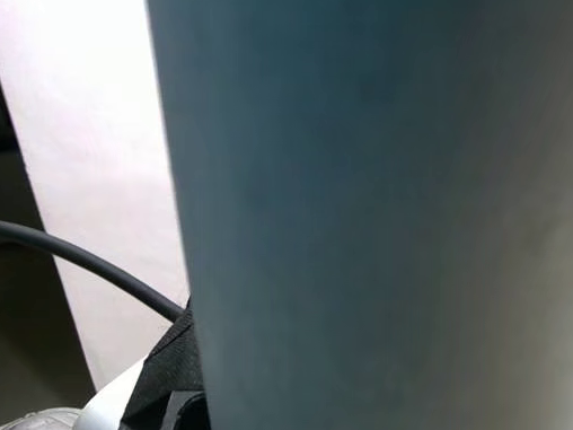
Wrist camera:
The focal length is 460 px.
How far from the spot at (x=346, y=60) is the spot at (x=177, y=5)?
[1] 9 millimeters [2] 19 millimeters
2
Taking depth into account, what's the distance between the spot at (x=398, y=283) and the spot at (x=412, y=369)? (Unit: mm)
12 millimeters
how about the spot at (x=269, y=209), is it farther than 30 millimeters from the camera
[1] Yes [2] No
1
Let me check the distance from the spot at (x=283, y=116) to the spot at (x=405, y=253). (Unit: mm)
18 millimeters
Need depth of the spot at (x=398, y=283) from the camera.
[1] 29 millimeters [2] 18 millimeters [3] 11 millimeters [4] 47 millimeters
4
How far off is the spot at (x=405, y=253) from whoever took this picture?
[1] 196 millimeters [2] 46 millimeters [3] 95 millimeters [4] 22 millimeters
2
